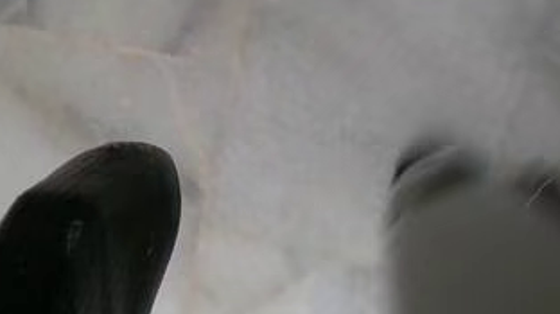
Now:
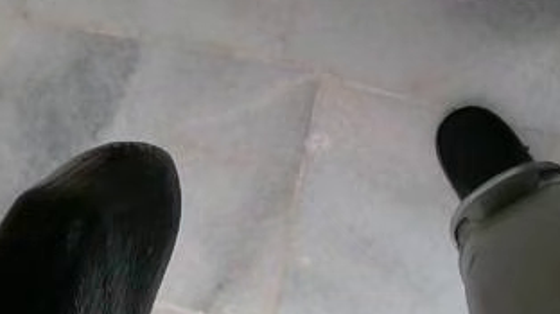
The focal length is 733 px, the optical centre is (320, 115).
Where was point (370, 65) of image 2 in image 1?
out of view
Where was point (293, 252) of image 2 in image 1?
out of view
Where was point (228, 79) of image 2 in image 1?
out of view
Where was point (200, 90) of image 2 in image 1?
out of view
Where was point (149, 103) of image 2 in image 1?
out of view
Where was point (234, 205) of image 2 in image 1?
out of view
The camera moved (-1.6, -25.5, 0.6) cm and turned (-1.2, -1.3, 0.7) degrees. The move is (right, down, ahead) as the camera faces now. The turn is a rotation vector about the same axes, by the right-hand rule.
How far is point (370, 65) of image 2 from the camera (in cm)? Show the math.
Same point in image 1: out of view, so can't triangulate
Depth by eye ≈ 65.3 cm
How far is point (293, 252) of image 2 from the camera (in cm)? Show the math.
Same point in image 1: out of view, so can't triangulate
Depth by eye ≈ 67.0 cm
